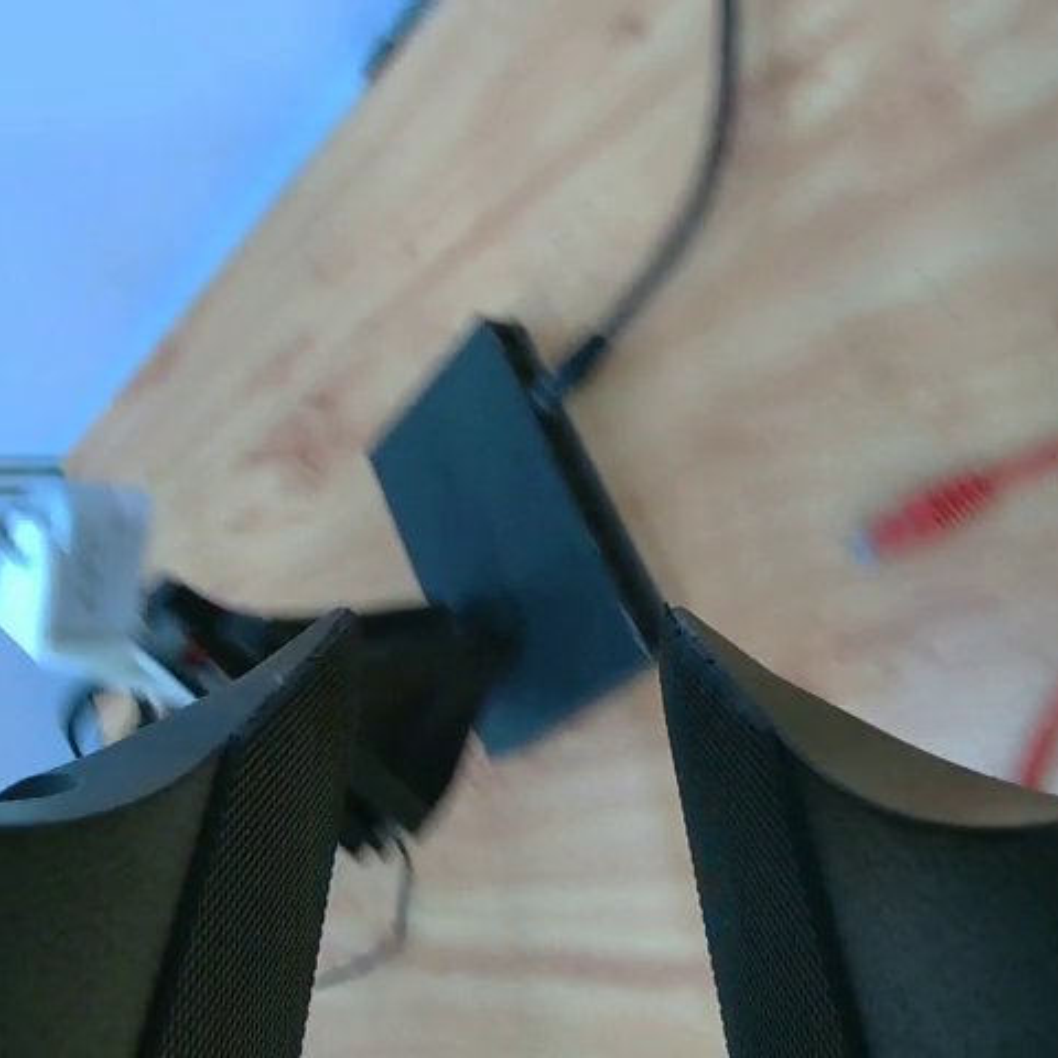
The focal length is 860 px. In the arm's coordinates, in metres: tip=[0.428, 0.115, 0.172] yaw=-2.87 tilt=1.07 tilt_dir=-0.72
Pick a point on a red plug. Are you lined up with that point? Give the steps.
Red plug: pixel (931, 512)
Spot straight below the gripper: (884, 575)
Gap right in the image ≈ 0.015 m
Gap up in the image ≈ 0.020 m
Image right, in the arm's axes = (cos(yaw), sin(yaw)) = (cos(-2.87), sin(-2.87)) = (-0.963, -0.268)
Image up, in the arm's axes = (-sin(yaw), cos(yaw)) = (0.268, -0.963)
Move = gap right · image right + gap up · image up = 0.015 · (-0.963, -0.268) + 0.020 · (0.268, -0.963) = (-0.009, -0.023) m
Goal = tip + move = (0.428, 0.115) + (-0.009, -0.023) = (0.419, 0.092) m
Distance to move = √((-0.009)² + (-0.023)²) = 0.025 m
Lined up (within 0.02 m)? 0.025 ≥ 0.02, so no
